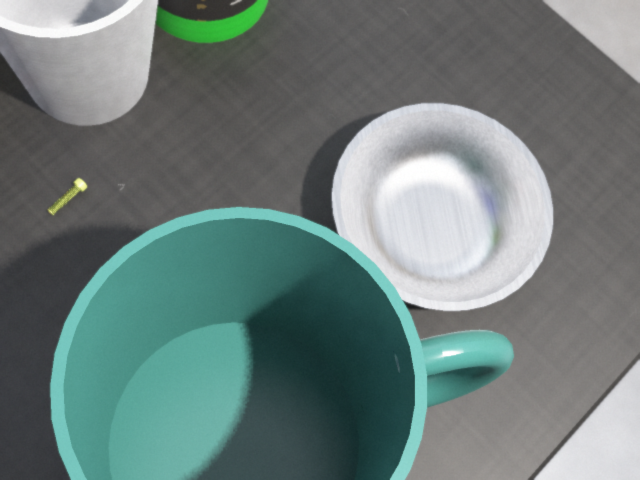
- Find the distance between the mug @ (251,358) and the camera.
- 32.9 centimetres.
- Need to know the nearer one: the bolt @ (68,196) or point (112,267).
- Point (112,267) is closest.
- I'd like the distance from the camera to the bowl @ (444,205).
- Looks like 35.7 centimetres.
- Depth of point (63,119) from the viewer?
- About 35.5 centimetres.
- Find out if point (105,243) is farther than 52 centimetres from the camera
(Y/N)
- N
